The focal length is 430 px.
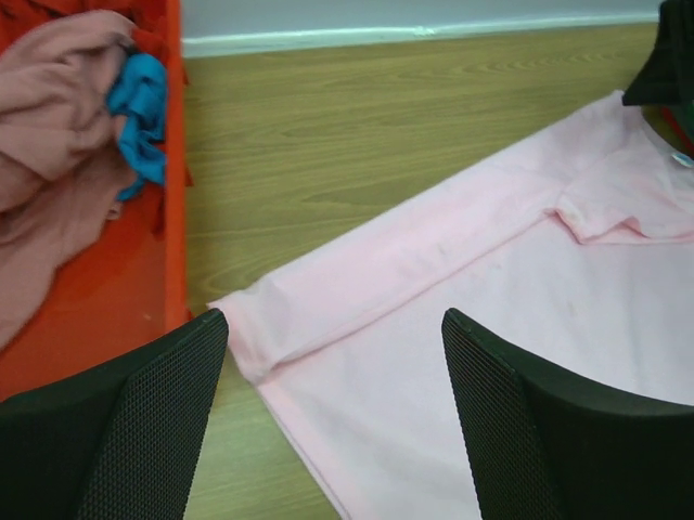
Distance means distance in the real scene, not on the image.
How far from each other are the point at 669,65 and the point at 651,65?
0.018m

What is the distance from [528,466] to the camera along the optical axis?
0.078m

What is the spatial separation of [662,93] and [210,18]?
0.521 meters

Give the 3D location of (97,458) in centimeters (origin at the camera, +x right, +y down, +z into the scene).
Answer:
(-4.5, 3.4, 7.4)

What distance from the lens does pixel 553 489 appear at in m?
0.069

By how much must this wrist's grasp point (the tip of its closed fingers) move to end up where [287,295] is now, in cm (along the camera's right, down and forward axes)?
(-5.1, 0.9, 24.3)

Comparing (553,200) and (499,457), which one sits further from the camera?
(553,200)

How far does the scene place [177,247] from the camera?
324 mm

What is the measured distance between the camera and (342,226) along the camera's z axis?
43.6 centimetres

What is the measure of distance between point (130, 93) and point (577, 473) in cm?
42.6

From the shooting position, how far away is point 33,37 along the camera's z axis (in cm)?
33.2

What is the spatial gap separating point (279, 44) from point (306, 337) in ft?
1.289

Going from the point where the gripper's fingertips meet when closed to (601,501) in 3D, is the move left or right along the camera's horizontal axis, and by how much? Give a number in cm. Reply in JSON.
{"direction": "right", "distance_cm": 4.2}

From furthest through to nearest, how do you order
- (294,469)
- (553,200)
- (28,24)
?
(553,200) → (28,24) → (294,469)

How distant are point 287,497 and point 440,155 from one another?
38.0 cm

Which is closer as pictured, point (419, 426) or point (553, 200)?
point (419, 426)

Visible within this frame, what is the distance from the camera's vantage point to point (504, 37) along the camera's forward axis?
59.5 centimetres

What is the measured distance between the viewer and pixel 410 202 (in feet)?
1.481

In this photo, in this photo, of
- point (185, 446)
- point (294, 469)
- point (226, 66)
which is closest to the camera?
point (185, 446)

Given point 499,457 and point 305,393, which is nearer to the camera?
point 499,457

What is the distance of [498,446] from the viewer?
95 mm

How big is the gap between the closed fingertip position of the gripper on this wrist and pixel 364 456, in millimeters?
237

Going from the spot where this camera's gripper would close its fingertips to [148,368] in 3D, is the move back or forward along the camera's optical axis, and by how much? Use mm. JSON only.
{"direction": "back", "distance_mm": 56}

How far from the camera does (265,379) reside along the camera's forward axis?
0.361 m

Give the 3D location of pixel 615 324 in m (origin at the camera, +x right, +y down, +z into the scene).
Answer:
(0.261, 0.058, 0.413)

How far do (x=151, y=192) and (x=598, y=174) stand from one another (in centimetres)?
48.9

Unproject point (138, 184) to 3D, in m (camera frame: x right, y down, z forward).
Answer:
(-0.208, -0.079, 0.414)
